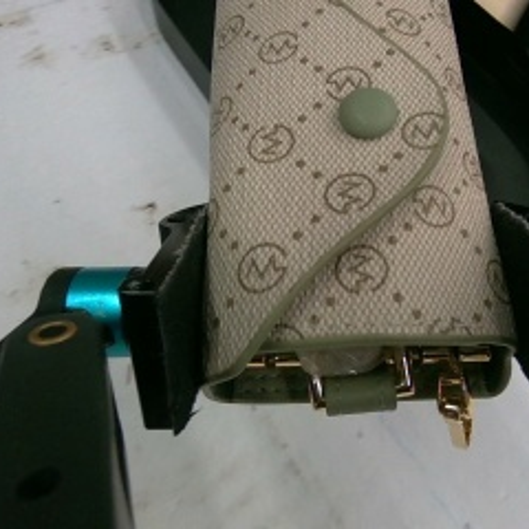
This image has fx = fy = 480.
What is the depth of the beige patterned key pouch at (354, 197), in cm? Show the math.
Actual size ≈ 5.7 cm
Endpoints: (212, 197), (486, 197)
Size in pixels = 486 - 212 = 274 px
Depth = focal length · actual size / size in pixels = 480 · 5.7 / 274 = 10.0 cm
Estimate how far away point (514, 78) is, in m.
0.258
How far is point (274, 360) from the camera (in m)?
0.096
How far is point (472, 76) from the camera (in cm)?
27.3
